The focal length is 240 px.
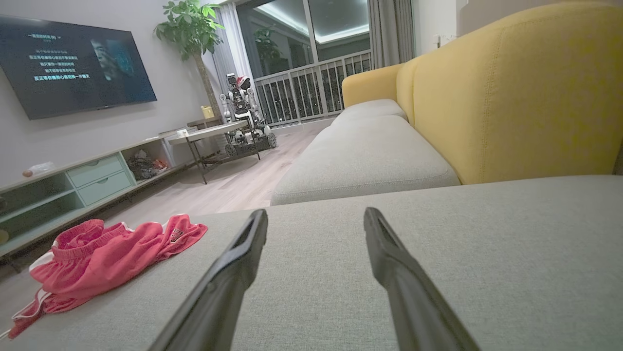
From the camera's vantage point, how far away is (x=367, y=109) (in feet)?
6.60

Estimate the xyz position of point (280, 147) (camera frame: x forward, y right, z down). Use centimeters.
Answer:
(320.1, -42.3, -63.4)

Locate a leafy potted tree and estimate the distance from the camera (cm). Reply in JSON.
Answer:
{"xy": [192, 24], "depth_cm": 303.0}

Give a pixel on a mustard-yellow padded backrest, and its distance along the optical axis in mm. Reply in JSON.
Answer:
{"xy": [511, 98], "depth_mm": 500}

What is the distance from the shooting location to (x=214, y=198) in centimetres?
187.9

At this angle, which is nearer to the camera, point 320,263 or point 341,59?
point 320,263

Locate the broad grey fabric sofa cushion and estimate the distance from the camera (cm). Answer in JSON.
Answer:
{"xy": [438, 254], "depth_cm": 29.9}

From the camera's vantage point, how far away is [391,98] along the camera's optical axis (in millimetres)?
2683

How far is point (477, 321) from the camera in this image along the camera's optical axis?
0.22 meters

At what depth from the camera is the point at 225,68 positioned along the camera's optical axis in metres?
3.87

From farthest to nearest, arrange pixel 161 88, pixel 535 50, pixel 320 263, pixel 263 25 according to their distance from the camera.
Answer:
pixel 263 25 → pixel 161 88 → pixel 535 50 → pixel 320 263

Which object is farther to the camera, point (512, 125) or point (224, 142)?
point (224, 142)

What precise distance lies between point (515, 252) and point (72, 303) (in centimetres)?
64.9

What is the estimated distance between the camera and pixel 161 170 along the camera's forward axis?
2483mm

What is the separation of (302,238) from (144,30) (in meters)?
3.62

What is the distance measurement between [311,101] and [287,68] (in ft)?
2.24

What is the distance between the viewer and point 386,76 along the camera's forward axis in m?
2.61

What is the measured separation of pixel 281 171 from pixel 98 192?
1.48 meters

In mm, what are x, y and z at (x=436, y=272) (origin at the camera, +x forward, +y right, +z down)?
(275, 144, 88)

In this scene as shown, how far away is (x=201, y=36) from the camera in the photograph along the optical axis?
3.15 m

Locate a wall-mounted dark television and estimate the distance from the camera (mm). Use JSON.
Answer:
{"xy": [73, 64], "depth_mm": 1969}
